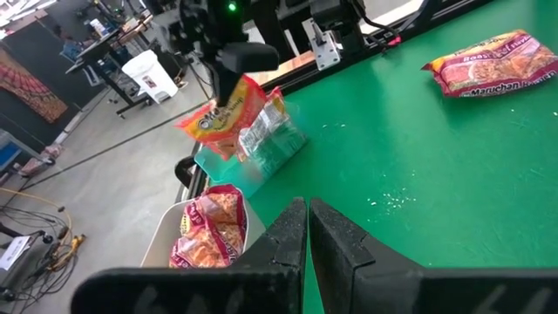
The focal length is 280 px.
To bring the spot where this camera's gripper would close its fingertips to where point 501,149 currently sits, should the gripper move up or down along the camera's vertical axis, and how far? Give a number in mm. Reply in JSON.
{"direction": "up", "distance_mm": 31}

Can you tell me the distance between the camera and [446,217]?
0.987ft

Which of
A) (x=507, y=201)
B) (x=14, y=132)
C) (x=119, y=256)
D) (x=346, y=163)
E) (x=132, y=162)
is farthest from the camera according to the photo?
(x=14, y=132)

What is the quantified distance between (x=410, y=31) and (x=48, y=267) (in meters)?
2.914

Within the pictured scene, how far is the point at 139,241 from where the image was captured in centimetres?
196.7

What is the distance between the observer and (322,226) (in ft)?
0.265

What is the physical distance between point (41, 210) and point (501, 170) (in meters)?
3.981

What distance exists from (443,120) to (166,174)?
7.780 feet

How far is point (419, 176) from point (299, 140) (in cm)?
19.9

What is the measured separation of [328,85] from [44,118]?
5543 mm

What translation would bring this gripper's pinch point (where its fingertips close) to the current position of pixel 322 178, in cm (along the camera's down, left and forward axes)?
(0.9, -5.1, 31.3)

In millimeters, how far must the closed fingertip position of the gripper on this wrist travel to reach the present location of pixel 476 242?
249

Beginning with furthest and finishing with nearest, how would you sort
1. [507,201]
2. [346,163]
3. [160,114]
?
[160,114] → [346,163] → [507,201]

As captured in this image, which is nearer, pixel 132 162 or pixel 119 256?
pixel 119 256

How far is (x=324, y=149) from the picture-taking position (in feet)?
1.520

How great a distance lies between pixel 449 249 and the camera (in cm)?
27.9

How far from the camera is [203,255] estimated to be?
33.3 centimetres

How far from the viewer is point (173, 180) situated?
2308 mm

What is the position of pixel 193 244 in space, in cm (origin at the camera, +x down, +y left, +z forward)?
(10.2, 10.6, 33.8)

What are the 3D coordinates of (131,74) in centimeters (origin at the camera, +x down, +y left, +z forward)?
(-105.7, 186.9, 348.8)

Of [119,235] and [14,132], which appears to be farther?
[14,132]

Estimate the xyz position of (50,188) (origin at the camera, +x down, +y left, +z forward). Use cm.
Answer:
(36.7, 290.1, 350.3)

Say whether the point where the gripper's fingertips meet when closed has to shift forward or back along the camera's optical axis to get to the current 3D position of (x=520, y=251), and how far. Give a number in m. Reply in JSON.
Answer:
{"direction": "forward", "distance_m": 0.142}

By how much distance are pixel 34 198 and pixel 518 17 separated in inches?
175.03

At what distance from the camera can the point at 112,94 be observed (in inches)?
195.69

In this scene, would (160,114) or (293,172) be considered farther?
(160,114)

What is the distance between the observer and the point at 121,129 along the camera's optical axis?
380.9 centimetres
